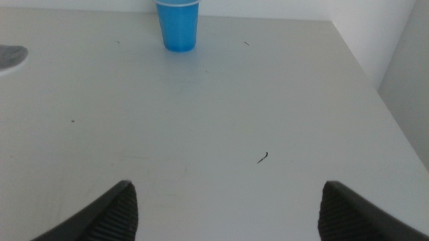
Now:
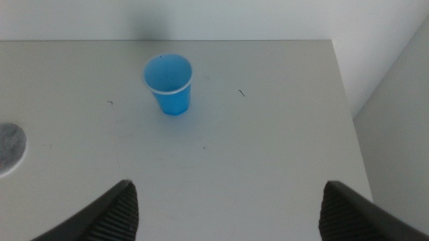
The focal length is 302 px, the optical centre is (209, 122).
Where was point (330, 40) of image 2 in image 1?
[330, 22]
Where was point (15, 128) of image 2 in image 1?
[19, 48]
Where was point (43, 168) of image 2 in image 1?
[37, 74]
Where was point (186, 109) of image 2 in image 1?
[190, 48]
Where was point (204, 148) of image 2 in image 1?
[205, 72]
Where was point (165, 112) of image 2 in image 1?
[169, 48]
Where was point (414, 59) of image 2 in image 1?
[413, 36]
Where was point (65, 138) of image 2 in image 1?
[66, 58]
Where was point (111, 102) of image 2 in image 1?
[118, 42]
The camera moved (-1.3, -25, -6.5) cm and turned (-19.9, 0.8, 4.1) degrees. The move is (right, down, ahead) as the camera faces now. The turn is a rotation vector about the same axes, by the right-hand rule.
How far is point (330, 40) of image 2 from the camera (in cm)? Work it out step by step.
In image 1: (330, 22)
Lens distortion: small
With the camera's turn undone = (330, 22) rotated by (19.9, -0.8, -4.1) degrees = (337, -126)
Disparity in y = -126 - 40 = -166 px
Pixels from centre = -126 - 122 = -248 px
Depth = (focal length * move down - pixels from centre * move ahead) / disparity = (302 * (-25) - (-248) * (-6.5)) / (-166) = (-7550 - 1612) / (-166) = -9162 / (-166) = 55.2 cm
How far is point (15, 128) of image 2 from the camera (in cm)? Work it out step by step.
In image 1: (19, 48)
Lens distortion: small
With the camera's turn undone = (19, 48) rotated by (19.9, -0.8, -4.1) degrees = (-27, -63)
Disparity in y = -63 - 128 = -191 px
Pixels from centre = -63 - 122 = -185 px
Depth = (focal length * move down - pixels from centre * move ahead) / disparity = (302 * (-25) - (-185) * (-6.5)) / (-191) = (-7550 - 1202.5) / (-191) = -8752.5 / (-191) = 45.8 cm
